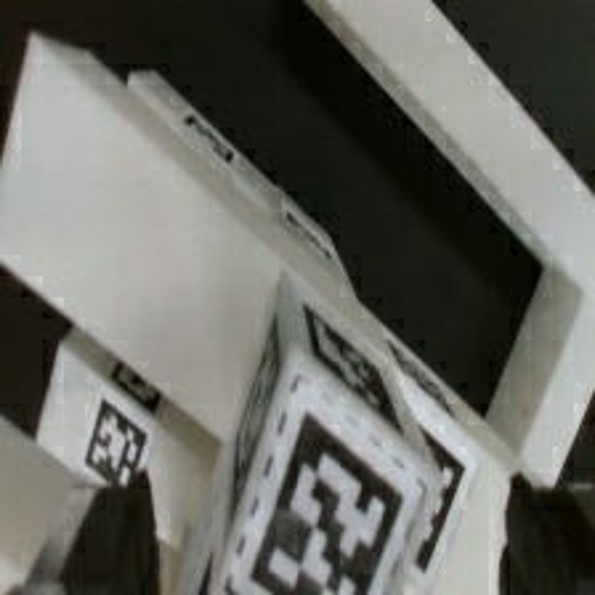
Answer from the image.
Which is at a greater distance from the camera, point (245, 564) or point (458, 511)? Point (458, 511).
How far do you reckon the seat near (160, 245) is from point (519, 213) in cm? 14.6 centimetres.
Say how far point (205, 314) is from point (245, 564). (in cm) 3.8 centimetres.
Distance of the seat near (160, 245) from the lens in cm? 9.5 centimetres.
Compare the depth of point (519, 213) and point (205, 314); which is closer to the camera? Point (205, 314).
